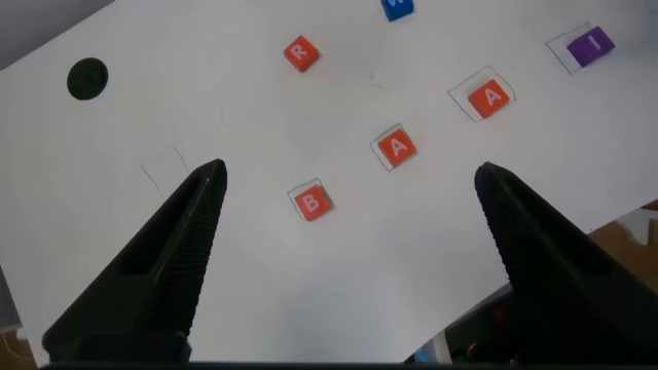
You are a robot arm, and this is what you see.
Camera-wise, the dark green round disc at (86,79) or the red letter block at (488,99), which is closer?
the red letter block

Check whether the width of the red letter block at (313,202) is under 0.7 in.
nope

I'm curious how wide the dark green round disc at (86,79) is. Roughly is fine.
2 in

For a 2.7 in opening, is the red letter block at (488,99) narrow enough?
yep

